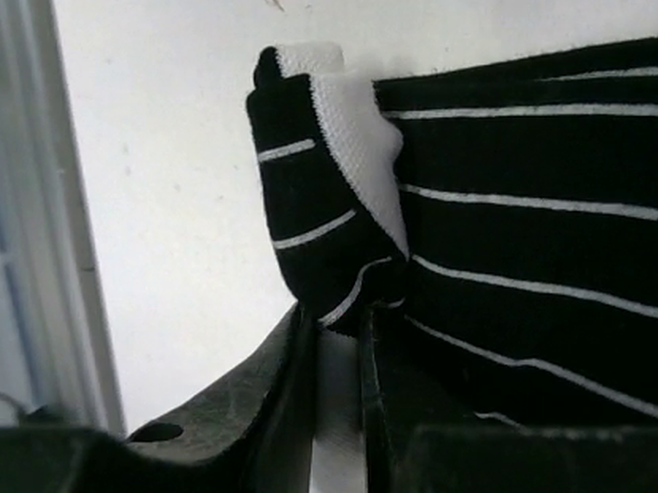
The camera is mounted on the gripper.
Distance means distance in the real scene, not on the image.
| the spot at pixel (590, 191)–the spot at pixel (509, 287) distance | 24mm |
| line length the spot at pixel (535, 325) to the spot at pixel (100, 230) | 181mm |
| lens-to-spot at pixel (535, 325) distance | 117mm |
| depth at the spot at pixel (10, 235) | 298mm |
